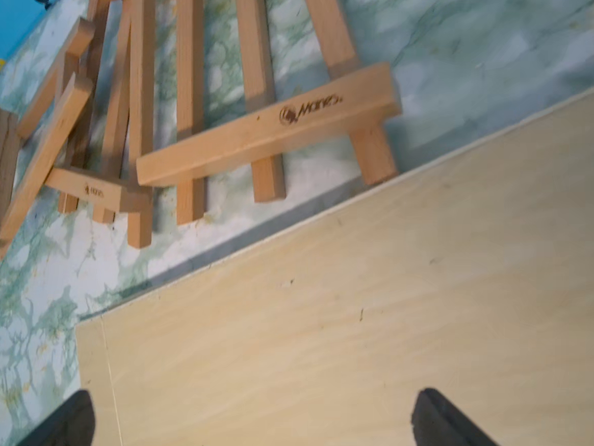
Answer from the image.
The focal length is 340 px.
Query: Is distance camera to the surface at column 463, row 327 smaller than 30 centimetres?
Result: Yes
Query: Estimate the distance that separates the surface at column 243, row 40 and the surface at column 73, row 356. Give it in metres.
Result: 0.345 metres
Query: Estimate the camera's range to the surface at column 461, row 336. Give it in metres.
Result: 0.179 metres
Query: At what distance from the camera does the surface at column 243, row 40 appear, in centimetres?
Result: 25.0 centimetres
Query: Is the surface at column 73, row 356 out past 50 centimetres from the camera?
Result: No
